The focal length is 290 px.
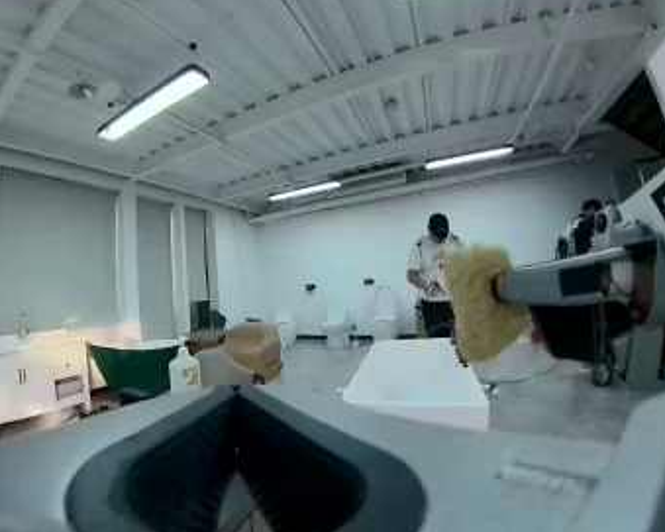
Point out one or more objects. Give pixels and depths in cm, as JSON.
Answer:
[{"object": "yellow scrubber", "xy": [479, 301], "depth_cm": 24.8}]

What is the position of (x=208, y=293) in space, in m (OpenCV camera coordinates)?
(-1.982, 0.488, 4.552)

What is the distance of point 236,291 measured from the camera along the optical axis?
16.654 feet

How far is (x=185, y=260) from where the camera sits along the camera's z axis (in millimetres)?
3971

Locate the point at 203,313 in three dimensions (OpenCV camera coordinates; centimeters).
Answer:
(-202.6, 80.5, 442.5)

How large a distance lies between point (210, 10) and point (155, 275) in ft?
10.95

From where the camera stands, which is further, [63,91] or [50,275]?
[50,275]

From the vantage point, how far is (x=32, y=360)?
154.2 centimetres

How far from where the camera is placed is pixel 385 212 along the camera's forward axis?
5129 millimetres

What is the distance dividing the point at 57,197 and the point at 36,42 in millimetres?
2027

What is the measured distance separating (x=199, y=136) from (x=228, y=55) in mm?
1161

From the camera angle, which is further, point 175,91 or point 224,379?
point 224,379

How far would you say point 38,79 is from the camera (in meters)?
1.16

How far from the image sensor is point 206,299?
453.1 centimetres

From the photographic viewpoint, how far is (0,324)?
1.58m

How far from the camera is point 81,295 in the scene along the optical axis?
246.9 cm

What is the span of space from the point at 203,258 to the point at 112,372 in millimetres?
2493

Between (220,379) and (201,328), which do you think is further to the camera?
(201,328)
